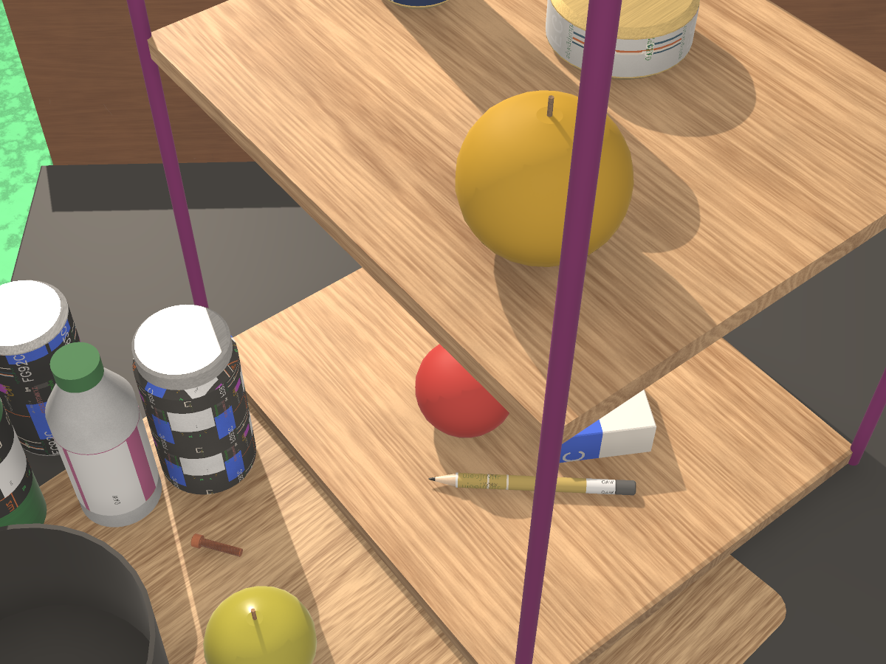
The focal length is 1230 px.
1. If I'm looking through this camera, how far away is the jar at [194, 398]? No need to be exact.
78 centimetres.
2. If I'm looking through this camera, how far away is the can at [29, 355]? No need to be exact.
80 centimetres.
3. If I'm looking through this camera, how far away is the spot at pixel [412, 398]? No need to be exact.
91 centimetres.
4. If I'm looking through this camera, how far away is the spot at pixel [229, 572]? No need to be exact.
83 centimetres.
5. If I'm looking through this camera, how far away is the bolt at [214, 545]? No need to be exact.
83 centimetres.
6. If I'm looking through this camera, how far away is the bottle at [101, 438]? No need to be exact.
77 centimetres.
